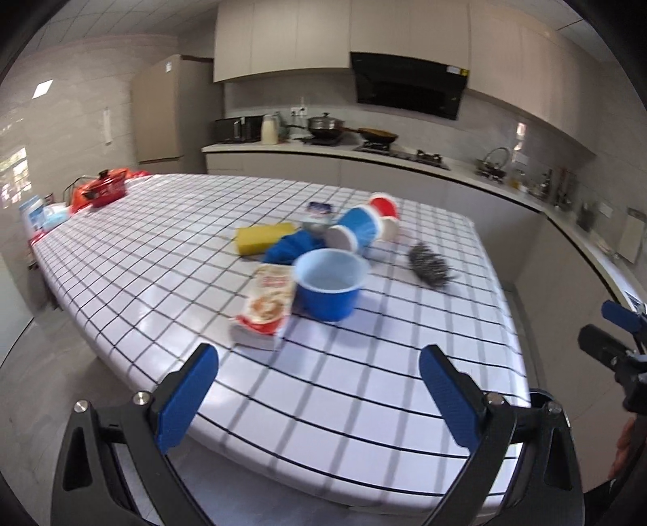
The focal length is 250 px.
**What is the depth value of the red-and-white snack wrapper seen at column 267, row 304? (Unit: m) Tell me briefly.**
0.256 metres, roughly.

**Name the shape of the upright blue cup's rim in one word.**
Round

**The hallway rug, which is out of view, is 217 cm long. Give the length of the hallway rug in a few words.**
217 cm

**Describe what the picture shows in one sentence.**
Two gripper jaws with blue pads reach toward cups, a sponge, a cloth and a snack packet on a white checked table in a kitchen.

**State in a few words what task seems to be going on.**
Clearing items off a table

